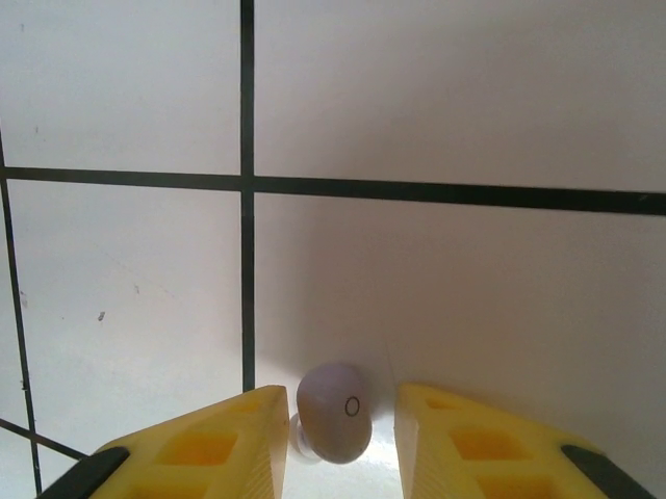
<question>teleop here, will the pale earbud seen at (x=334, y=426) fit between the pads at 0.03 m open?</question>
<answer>yes</answer>
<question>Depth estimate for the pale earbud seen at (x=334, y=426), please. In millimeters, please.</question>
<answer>Depth: 86 mm.</answer>
